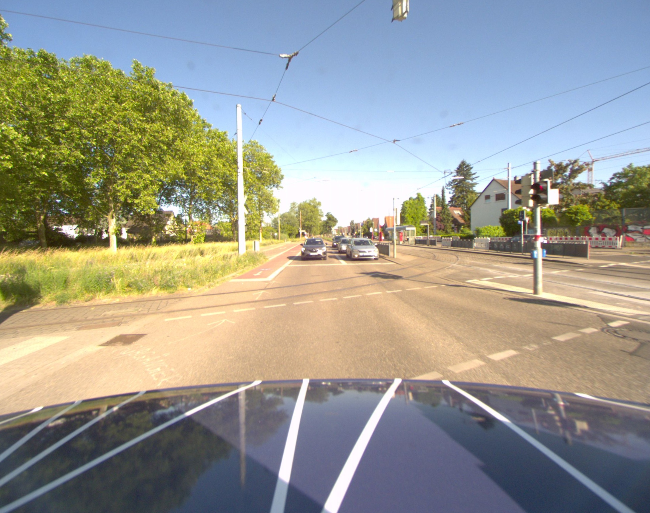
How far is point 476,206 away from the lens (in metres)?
54.9

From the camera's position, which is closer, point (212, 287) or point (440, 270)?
point (212, 287)

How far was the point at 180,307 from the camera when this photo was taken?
6.84 m

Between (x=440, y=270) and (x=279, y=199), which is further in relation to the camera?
(x=279, y=199)

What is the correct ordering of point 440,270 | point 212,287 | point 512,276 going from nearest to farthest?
point 212,287, point 512,276, point 440,270

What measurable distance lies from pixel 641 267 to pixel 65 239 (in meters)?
65.1

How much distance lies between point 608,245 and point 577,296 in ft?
94.0

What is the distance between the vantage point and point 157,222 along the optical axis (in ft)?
124

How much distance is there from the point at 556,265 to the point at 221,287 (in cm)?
1611

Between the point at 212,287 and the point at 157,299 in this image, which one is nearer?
the point at 157,299

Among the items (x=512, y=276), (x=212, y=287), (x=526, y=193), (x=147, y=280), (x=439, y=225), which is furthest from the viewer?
(x=439, y=225)

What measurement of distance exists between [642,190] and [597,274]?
46.5m

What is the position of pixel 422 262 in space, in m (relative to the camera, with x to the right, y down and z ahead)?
(5.69, 0.32, 16.59)

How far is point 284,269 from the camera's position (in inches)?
580

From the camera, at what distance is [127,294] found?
7535 millimetres

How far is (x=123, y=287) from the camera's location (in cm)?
775

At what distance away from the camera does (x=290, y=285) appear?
9.82 meters

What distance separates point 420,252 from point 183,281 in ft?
68.5

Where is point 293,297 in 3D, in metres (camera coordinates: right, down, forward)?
(-0.93, 1.17, 7.77)

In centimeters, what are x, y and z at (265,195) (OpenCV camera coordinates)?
(-998, -1002, 4384)

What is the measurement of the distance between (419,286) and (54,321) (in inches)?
380

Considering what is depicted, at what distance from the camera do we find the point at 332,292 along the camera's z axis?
330 inches

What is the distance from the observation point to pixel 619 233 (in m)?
27.1
